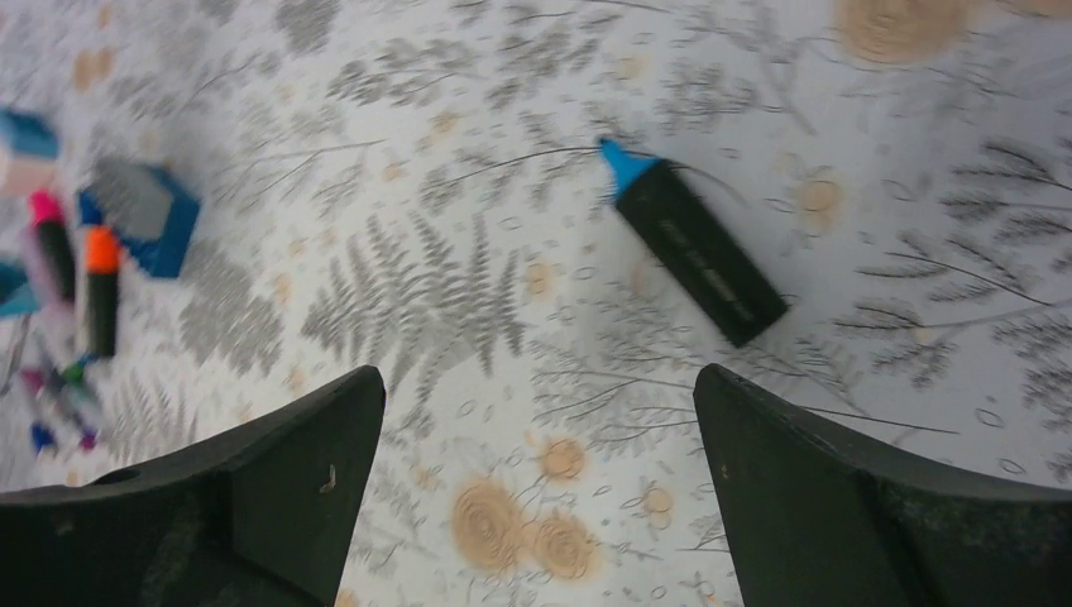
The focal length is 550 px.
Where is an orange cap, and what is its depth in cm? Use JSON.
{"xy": [101, 243], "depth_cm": 43.5}
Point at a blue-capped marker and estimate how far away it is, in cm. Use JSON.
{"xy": [668, 215], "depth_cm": 20.2}
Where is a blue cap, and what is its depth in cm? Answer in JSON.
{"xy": [631, 167], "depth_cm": 21.1}
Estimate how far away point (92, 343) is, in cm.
43.9
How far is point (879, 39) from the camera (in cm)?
18.2
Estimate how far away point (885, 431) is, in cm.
18.1
